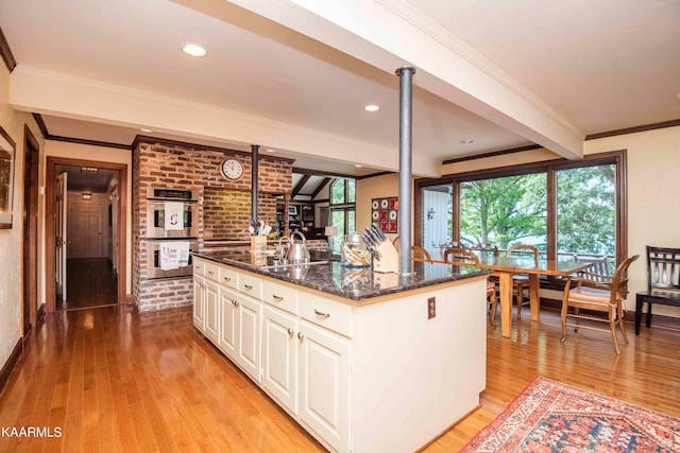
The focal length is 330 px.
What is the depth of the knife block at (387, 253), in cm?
207.4
